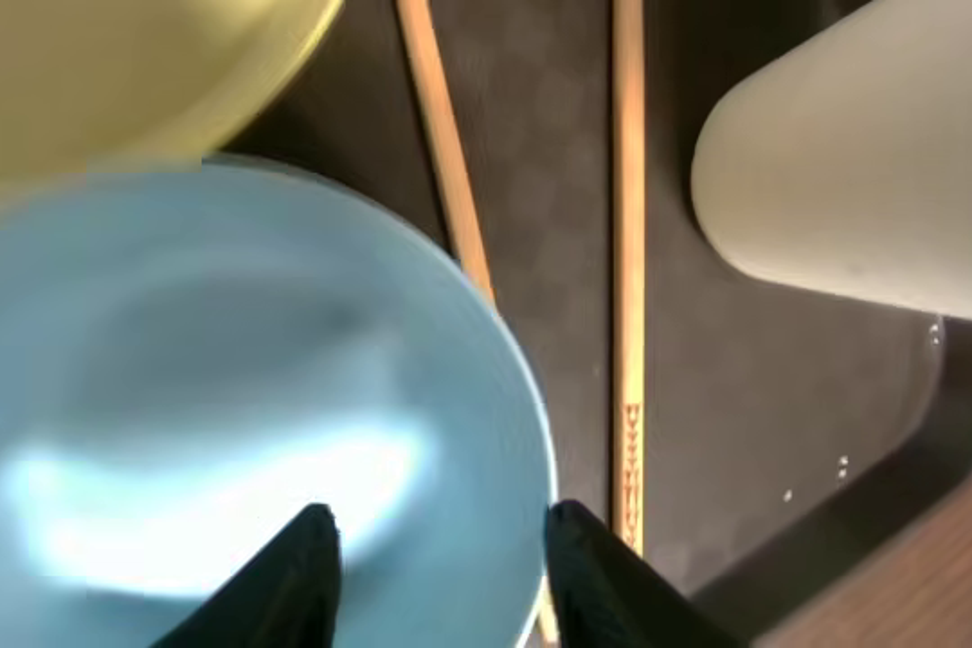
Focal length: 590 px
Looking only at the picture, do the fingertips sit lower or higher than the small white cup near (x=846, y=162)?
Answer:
Lower
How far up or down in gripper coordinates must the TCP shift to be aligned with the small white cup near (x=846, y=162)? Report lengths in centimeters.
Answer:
5.1 centimeters up
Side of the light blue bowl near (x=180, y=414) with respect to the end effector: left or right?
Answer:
Left
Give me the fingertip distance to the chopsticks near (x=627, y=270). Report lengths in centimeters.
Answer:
9.4 centimeters
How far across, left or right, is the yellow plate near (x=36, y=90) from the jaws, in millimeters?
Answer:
84 millimeters left
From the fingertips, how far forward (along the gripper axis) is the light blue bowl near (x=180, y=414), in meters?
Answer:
0.033 meters
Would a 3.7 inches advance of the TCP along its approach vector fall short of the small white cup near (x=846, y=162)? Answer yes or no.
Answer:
No
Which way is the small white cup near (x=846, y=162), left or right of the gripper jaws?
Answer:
Right
